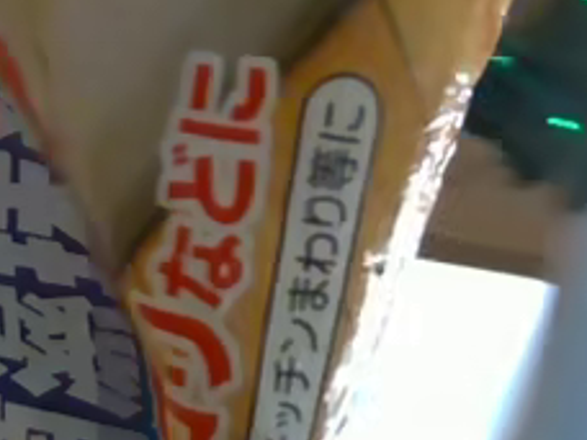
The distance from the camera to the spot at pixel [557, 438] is 507 millimeters.
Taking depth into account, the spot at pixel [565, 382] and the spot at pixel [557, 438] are 34 millimeters apart.
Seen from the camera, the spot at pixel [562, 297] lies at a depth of 527 millimeters.
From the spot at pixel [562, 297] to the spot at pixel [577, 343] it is 29 millimeters.
